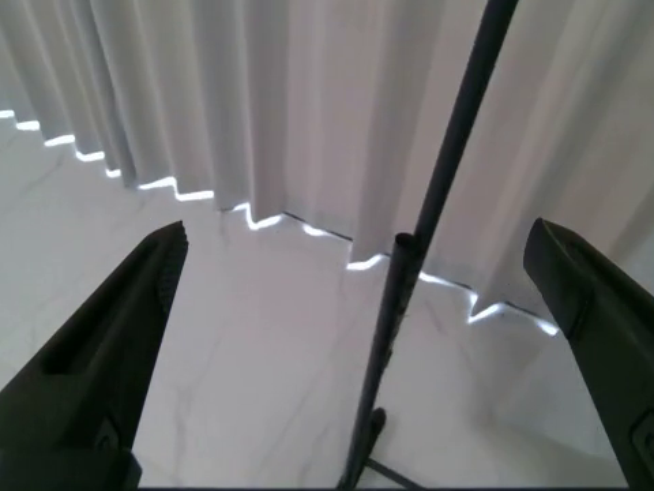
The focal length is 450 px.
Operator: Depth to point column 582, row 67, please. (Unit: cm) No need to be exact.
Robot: I'd estimate 90 centimetres.
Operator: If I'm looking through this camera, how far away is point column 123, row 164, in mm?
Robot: I'd estimate 1669 millimetres.
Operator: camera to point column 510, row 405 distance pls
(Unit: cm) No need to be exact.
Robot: It's about 115 centimetres away.
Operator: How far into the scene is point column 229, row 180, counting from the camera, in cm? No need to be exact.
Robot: 155 centimetres or so.
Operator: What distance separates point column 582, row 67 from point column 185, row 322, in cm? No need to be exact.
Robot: Estimated: 116 centimetres.
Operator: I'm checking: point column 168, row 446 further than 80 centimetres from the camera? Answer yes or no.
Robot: Yes.
